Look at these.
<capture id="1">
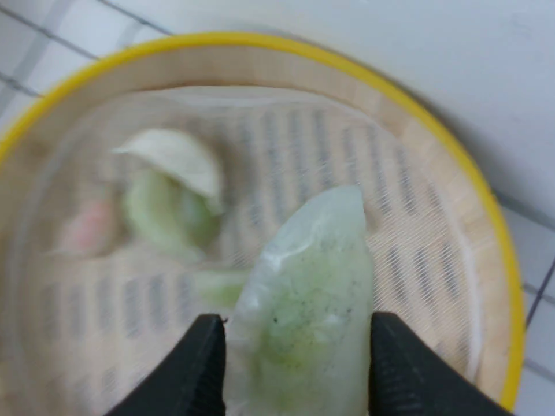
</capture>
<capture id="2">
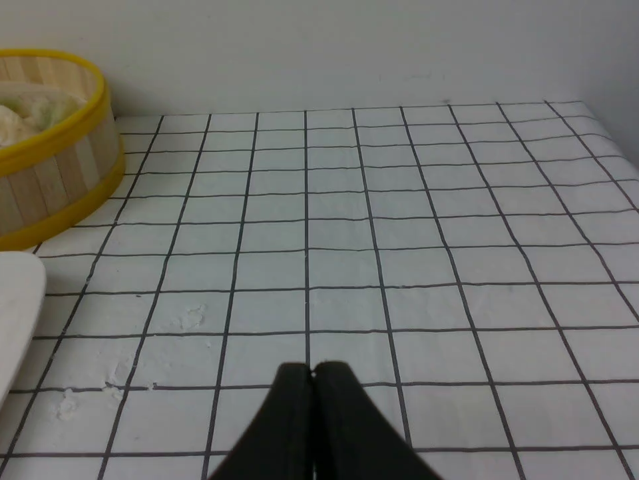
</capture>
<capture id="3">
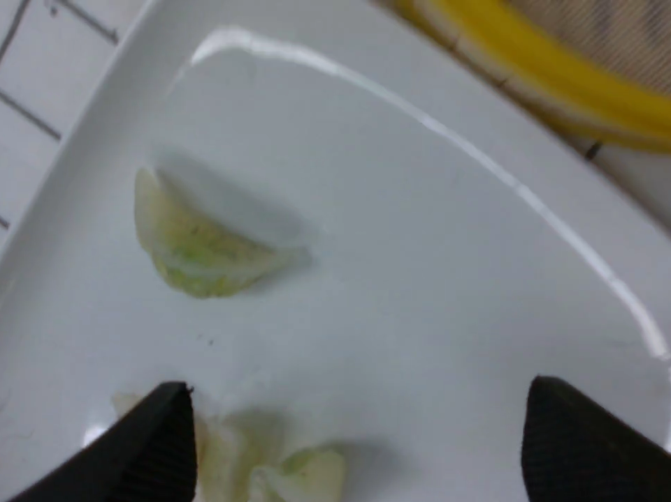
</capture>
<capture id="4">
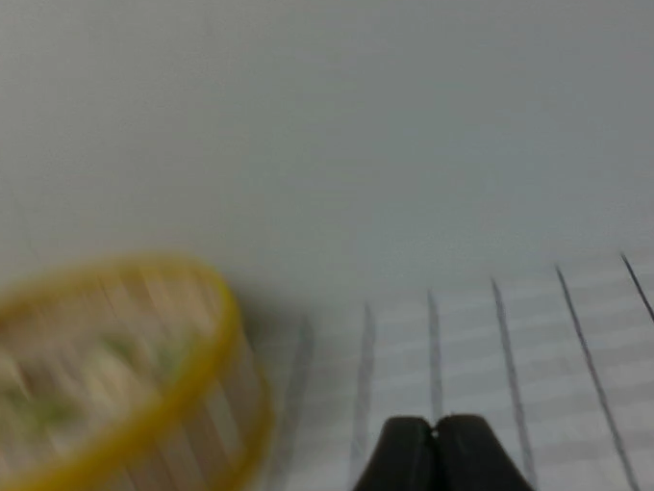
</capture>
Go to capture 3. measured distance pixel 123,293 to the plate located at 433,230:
12.0 centimetres
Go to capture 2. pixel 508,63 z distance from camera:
59.4 centimetres
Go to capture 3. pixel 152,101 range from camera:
21.8 centimetres
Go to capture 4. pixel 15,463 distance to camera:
46.0 centimetres
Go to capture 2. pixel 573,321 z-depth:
36.0 centimetres
